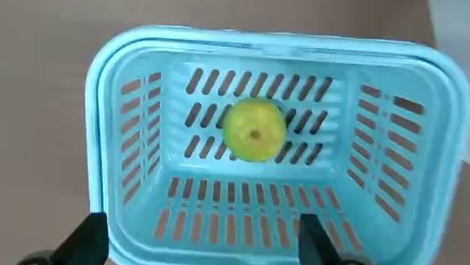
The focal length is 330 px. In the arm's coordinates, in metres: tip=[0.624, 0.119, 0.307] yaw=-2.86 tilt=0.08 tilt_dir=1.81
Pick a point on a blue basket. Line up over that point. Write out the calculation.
Blue basket: pixel (280, 38)
Going straight down, the gripper lands at: (221, 103)
Error right in the image ~ 0.053 m
Error up in the image ~ 0.086 m
Image right, in the arm's axes = (cos(yaw), sin(yaw)) = (cos(-2.86), sin(-2.86)) = (-0.961, -0.278)
Image up, in the arm's axes = (-sin(yaw), cos(yaw)) = (0.278, -0.961)
Move = error right * image right + error up * image up = 0.053 * (-0.961, -0.278) + 0.086 * (0.278, -0.961) = (-0.027, -0.097) m
Target = tip + move = (0.624, 0.119) + (-0.027, -0.097) = (0.597, 0.022) m
Distance to move = sqrt((-0.027)**2 + (-0.097)**2) = 0.101 m
Lined up to begin with (within 0.02 m)? 0.101 >= 0.02, so no
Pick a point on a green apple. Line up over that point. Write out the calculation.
Green apple: pixel (255, 129)
Going straight down, the gripper lands at: (221, 103)
Error right in the image ~ 0.043 m
Error up in the image ~ -0.019 m
Image right, in the arm's axes = (cos(yaw), sin(yaw)) = (cos(-2.86), sin(-2.86)) = (-0.961, -0.278)
Image up, in the arm's axes = (-sin(yaw), cos(yaw)) = (0.278, -0.961)
Move = error right * image right + error up * image up = 0.043 * (-0.961, -0.278) + (-0.019) * (0.278, -0.961) = (-0.047, 0.006) m
Target = tip + move = (0.624, 0.119) + (-0.047, 0.006) = (0.577, 0.125) m
Distance to move = sqrt((-0.047)**2 + 0.006**2) = 0.047 m
Lined up to begin with (within 0.02 m)? 0.047 >= 0.02, so no
